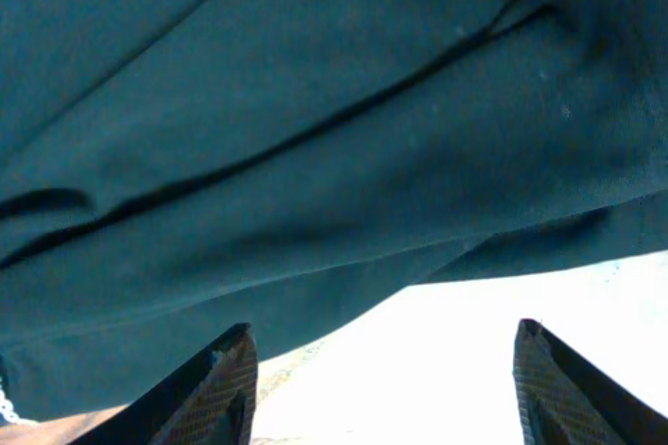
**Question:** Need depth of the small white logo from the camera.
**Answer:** 31.0 cm

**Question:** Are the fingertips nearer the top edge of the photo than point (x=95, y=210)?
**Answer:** no

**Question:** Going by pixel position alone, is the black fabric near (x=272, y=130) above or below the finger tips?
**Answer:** above

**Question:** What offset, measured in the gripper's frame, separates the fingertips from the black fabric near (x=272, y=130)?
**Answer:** left: 5.3 cm, up: 0.9 cm and forward: 13.4 cm

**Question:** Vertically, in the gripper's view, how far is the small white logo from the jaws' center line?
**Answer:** down: 19.1 cm

